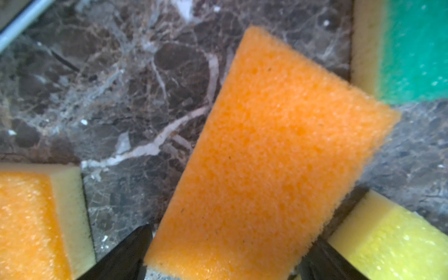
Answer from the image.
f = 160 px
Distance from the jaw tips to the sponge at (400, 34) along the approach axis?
Approx. 0.007 m.
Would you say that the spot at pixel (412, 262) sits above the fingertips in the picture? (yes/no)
No.
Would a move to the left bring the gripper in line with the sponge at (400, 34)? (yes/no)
No.
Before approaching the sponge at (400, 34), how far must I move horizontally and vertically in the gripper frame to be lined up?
Right by 0.067 m, up by 0.096 m.
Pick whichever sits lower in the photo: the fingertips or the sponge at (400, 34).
The fingertips.
